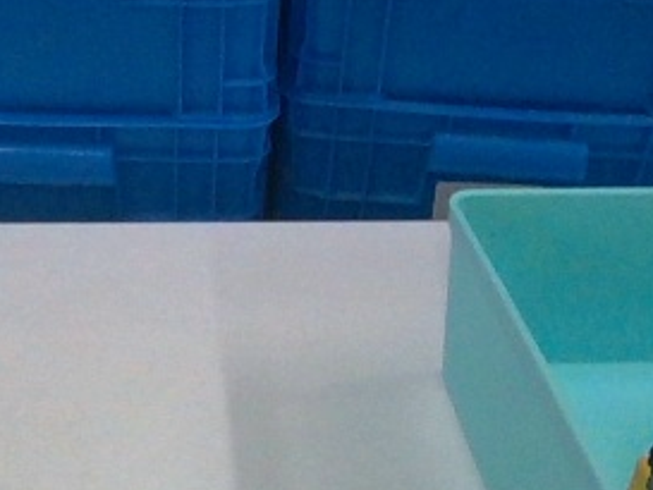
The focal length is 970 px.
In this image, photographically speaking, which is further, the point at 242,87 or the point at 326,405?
the point at 242,87

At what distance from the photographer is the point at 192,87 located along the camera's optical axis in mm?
620

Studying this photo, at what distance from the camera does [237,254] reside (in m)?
0.589

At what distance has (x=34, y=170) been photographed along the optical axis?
2.040 ft

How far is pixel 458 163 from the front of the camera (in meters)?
0.683

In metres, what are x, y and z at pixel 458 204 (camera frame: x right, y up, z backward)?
(0.058, 0.019, -0.453)

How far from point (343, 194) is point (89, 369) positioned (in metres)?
0.281

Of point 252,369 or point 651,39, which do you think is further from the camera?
point 651,39

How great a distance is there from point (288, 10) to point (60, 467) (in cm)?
37.2

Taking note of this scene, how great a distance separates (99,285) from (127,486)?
0.158 meters

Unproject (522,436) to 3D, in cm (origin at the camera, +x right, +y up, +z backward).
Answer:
(7.3, -7.2, -38.1)

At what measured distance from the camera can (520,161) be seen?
683 millimetres

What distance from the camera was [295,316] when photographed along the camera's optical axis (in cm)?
54.0

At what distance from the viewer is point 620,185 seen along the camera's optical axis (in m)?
0.713

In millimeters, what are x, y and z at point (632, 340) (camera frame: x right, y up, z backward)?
(152, -48, -517)

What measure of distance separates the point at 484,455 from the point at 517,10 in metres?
0.325

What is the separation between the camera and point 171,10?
0.589 metres

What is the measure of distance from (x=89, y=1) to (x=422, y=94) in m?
0.235

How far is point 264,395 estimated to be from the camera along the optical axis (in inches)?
18.94

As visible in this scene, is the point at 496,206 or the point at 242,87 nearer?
the point at 496,206

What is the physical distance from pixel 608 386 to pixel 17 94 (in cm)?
39.1
